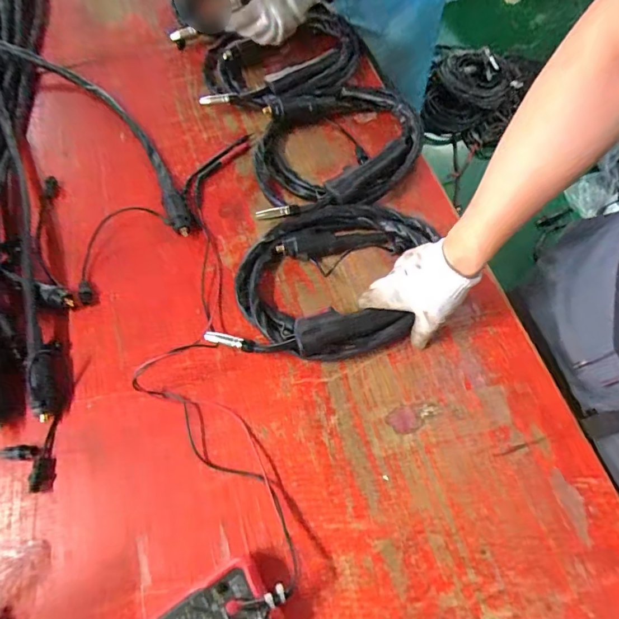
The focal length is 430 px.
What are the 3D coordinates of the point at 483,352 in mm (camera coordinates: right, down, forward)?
(237, 58, 591)

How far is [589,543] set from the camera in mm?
490

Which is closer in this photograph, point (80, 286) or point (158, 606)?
point (158, 606)

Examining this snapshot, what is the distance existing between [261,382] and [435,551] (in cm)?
28.8

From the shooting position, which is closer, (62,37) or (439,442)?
(439,442)

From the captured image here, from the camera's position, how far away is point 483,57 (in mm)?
1796

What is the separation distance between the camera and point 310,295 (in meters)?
0.644

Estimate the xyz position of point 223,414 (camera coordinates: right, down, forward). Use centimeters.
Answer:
(-11.2, 13.7, 56.6)

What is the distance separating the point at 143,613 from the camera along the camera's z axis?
470mm

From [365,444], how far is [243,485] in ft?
0.520

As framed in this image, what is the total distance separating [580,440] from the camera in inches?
21.00

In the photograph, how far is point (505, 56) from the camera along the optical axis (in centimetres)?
180.0

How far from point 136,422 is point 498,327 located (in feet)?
1.664

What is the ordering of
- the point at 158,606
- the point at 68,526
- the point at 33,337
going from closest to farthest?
the point at 158,606
the point at 68,526
the point at 33,337

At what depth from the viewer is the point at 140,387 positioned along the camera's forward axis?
0.578 metres

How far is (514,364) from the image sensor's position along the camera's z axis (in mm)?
578

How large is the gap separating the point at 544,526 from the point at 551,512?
1.9 centimetres

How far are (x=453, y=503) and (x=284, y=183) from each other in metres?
0.521

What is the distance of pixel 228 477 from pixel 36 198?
1.835ft

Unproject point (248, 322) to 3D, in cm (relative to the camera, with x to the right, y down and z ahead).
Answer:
(-8.7, 1.9, 62.3)

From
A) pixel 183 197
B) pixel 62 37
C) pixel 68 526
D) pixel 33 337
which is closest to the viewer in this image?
pixel 68 526

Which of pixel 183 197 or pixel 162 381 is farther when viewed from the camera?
pixel 183 197

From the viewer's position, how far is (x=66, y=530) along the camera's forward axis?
1.702ft
